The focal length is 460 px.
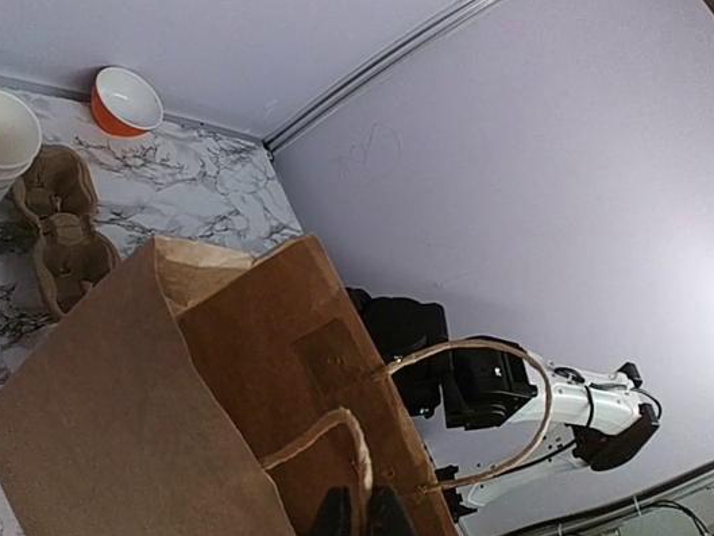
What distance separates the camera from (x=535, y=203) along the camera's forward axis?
78.1 centimetres

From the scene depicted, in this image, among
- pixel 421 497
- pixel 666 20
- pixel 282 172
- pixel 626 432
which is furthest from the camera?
pixel 282 172

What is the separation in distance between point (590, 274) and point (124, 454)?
0.773 metres

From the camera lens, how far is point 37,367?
20.7 centimetres

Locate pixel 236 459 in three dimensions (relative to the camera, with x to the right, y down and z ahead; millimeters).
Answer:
(-43, 69, 150)

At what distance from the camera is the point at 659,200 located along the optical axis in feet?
2.226

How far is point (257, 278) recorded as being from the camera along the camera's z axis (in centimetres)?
25.6

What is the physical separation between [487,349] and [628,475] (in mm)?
589

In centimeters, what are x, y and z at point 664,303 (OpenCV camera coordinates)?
(54.6, 6.3, 68.2)

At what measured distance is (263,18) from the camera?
62.8 centimetres

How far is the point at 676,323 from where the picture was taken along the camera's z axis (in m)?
0.672

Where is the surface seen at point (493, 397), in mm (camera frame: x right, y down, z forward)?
(121, 115, 382)

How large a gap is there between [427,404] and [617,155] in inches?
23.65

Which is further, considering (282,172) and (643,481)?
(282,172)

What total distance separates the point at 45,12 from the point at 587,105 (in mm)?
862

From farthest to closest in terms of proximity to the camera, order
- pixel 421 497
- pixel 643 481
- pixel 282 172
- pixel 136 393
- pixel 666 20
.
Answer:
pixel 282 172 → pixel 643 481 → pixel 666 20 → pixel 421 497 → pixel 136 393

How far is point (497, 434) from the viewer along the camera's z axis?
0.796m

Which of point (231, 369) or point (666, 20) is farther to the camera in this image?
point (666, 20)

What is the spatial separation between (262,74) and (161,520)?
75.8 cm

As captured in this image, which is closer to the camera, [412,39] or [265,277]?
[265,277]

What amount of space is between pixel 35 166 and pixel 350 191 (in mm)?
637

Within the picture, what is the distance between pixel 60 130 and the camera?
492 mm

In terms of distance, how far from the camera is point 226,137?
2.737 ft
